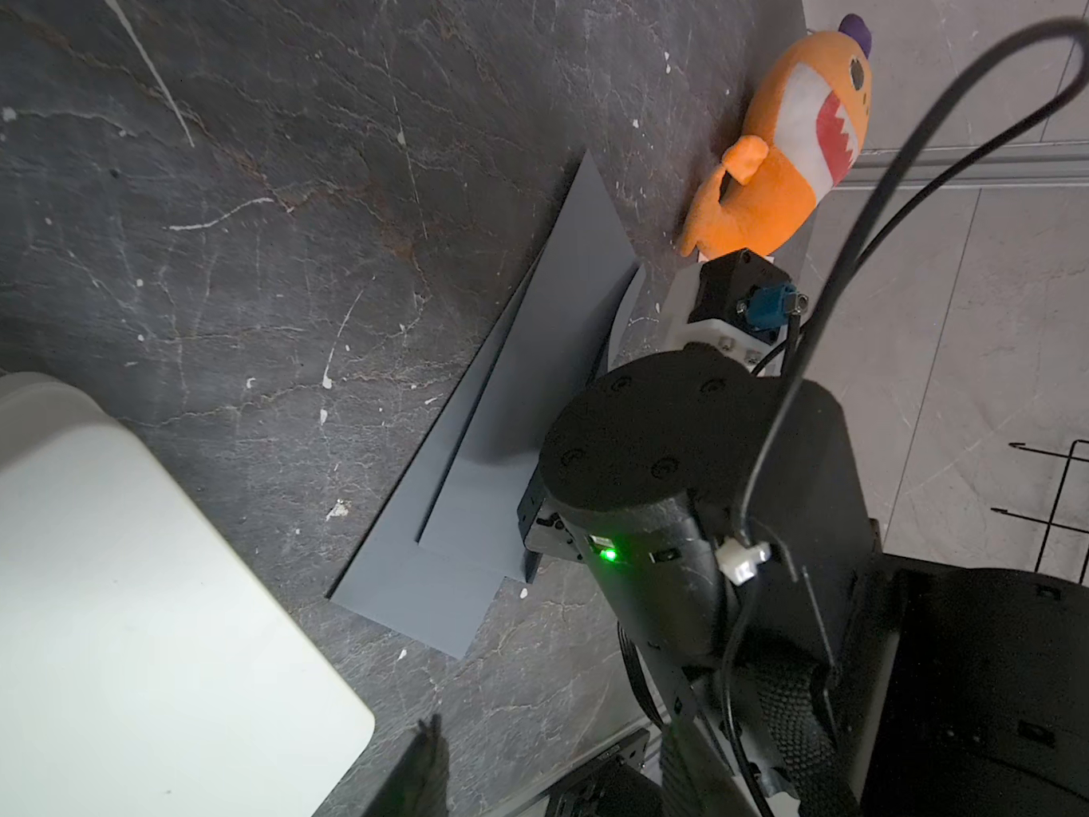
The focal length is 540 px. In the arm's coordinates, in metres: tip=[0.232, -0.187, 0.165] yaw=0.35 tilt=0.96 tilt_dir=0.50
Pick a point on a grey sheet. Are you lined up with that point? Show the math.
Grey sheet: at (586, 267)
Spot straight below the gripper: (270, 580)
Gap right in the image ≈ 0.230 m
Gap up in the image ≈ 0.071 m
Image right, in the arm's axes = (cos(yaw), sin(yaw)) = (cos(0.35), sin(0.35)) = (0.939, 0.343)
Image up, in the arm's axes = (-sin(yaw), cos(yaw)) = (-0.343, 0.939)
Move = gap right * image right + gap up * image up = 0.230 * (0.939, 0.343) + 0.071 * (-0.343, 0.939) = (0.192, 0.146) m
New position = tip + move = (0.232, -0.187) + (0.192, 0.146) = (0.424, -0.041) m
Length of the move = sqrt(0.192^2 + 0.146^2) = 0.241 m
Lined up (within 0.02 m)? 0.241 >= 0.02, so no
